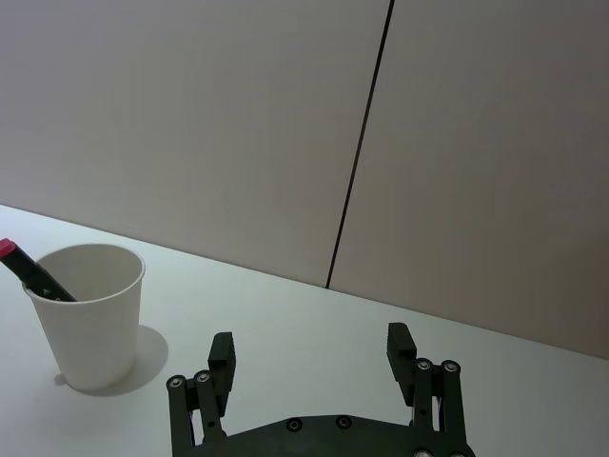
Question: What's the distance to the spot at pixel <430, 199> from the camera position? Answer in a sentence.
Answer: The spot at pixel <430, 199> has a depth from the camera of 43.8 centimetres.

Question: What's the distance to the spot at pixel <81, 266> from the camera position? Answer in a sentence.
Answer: The spot at pixel <81, 266> has a depth from the camera of 34.0 centimetres.

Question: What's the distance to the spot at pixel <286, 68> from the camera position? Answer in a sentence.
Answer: The spot at pixel <286, 68> has a depth from the camera of 40.9 centimetres.

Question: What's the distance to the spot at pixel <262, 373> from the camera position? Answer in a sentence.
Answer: The spot at pixel <262, 373> has a depth from the camera of 38.6 centimetres.

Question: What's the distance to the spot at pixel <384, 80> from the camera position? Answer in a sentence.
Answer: The spot at pixel <384, 80> has a depth from the camera of 39.2 centimetres.

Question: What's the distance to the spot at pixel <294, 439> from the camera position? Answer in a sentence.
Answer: The spot at pixel <294, 439> has a depth from the camera of 10.6 centimetres.

